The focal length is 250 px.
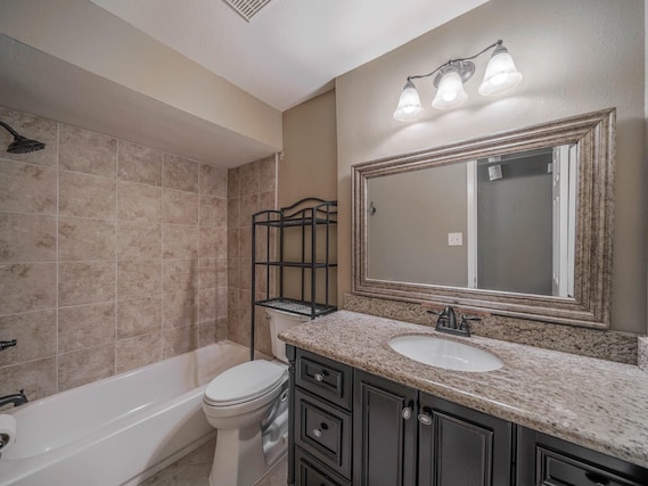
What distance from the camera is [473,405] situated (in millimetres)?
648

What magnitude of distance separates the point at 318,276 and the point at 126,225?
1.48m

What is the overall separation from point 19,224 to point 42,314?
1.80 feet

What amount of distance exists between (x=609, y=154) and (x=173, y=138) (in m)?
2.30

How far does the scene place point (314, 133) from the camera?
180 cm

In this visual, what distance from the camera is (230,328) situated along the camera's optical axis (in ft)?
8.03

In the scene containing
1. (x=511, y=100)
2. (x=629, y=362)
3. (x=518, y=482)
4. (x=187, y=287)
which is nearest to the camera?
(x=518, y=482)

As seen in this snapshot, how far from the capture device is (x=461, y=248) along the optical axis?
1.17 m

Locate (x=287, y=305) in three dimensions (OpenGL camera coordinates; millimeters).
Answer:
(-267, -459, -1814)

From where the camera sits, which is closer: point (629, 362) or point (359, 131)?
point (629, 362)

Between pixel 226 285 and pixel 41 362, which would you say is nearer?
pixel 41 362

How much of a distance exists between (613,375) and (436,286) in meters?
0.61

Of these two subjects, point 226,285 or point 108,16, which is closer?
point 108,16

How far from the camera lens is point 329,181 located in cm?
173

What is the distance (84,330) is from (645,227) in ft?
9.47

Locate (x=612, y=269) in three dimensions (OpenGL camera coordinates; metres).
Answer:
(1.01, -0.09, -0.86)

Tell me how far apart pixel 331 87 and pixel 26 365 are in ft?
8.35

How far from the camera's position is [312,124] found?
182 cm

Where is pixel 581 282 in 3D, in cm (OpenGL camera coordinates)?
(95, -15, -90)

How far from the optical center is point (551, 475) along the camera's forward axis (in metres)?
0.58

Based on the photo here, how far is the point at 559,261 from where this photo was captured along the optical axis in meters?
0.95

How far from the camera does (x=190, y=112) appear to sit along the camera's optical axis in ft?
4.68

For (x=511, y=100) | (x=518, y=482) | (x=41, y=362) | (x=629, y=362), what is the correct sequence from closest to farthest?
(x=518, y=482) → (x=629, y=362) → (x=511, y=100) → (x=41, y=362)
